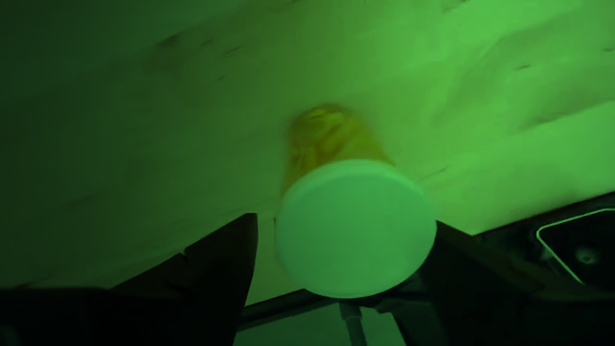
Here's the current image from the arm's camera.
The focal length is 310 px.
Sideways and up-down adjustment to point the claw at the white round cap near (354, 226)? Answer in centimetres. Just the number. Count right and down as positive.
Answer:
0.2, -1.3
